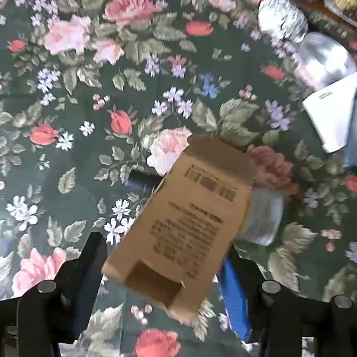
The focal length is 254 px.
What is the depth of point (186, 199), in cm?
9.1
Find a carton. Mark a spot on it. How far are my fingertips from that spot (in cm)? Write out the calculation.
Where the fingertips would meet: at (159, 240), depth ≈ 13.1 cm
Carton: at (188, 226), depth ≈ 8.8 cm
Ahead = object depth - fingertip depth = 8.8 - 13.1 = -4.3 cm
Right of the fingertips ≈ 1.0 cm
Down from the fingertips ≈ -1.7 cm
Distance = √(ahead² + right² + down²) = √((-4.3)² + 1.0² + (-1.7)²) = 4.7 cm
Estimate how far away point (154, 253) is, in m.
0.083
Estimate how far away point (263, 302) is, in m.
0.067
